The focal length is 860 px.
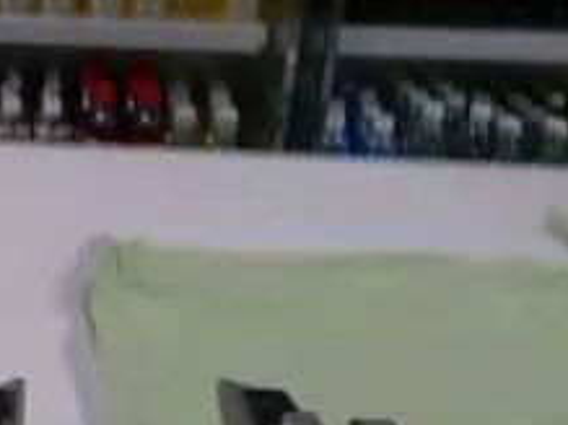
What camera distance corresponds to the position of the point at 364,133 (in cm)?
152.3

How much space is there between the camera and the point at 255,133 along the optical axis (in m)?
1.442

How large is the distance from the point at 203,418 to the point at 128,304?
96mm

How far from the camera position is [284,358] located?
48.1 centimetres

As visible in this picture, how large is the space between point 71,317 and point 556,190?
42.4 cm

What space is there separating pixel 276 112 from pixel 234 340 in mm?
913

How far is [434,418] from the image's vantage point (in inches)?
18.19

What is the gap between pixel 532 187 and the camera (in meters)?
0.733

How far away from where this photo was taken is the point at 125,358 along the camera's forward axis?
17.72 inches

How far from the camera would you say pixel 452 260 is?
60.3cm

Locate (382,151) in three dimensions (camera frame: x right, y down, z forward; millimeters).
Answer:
(154, -103, 1519)

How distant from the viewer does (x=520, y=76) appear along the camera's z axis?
177.3cm

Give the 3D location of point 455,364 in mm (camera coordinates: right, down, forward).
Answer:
(89, 83, 505)

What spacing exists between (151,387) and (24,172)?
0.247m

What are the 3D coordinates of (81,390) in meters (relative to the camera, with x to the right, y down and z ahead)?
(-0.102, 0.090, 0.423)

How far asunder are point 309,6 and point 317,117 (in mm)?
175

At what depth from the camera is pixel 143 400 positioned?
426mm

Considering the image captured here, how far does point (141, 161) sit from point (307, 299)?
0.198 m
